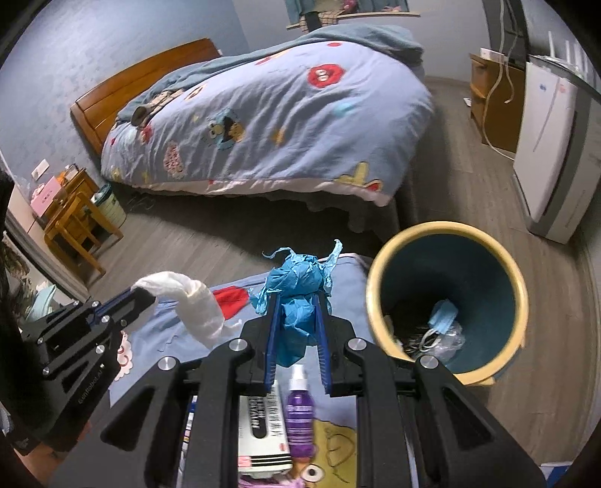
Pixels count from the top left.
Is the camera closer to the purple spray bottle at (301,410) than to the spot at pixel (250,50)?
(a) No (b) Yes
b
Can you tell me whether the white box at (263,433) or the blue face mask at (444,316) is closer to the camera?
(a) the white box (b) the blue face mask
a
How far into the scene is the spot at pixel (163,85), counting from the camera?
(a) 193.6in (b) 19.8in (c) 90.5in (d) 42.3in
d
